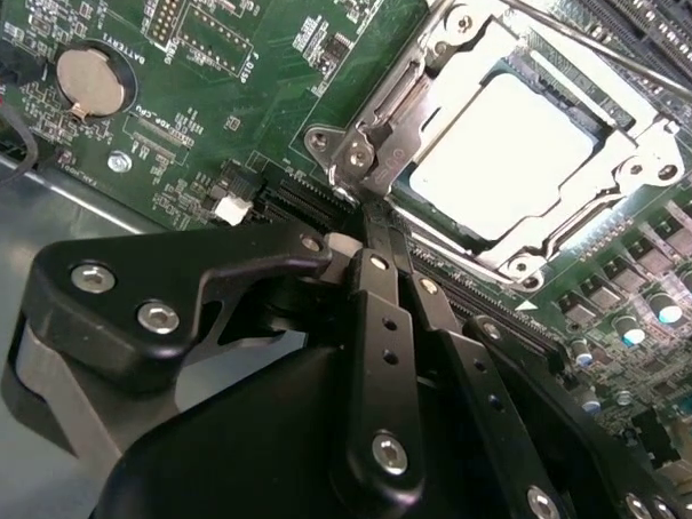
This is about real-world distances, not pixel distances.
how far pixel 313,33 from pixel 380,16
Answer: 1.9 cm
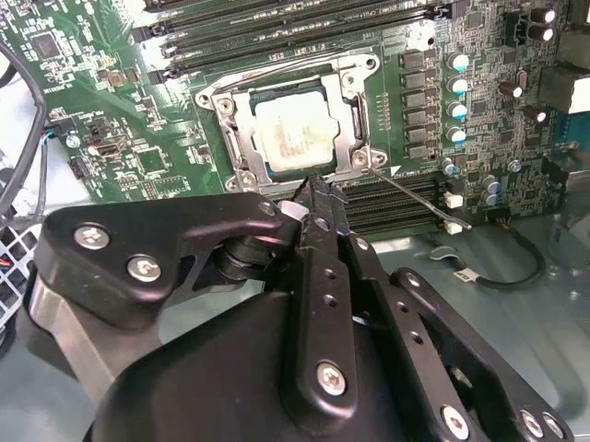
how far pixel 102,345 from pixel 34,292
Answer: 2.0 cm
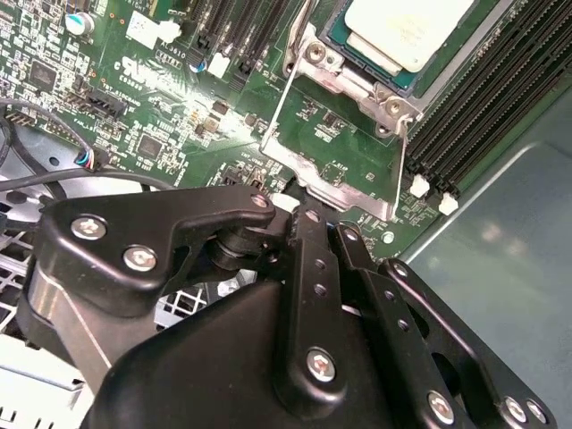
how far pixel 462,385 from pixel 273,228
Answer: 6.9 cm
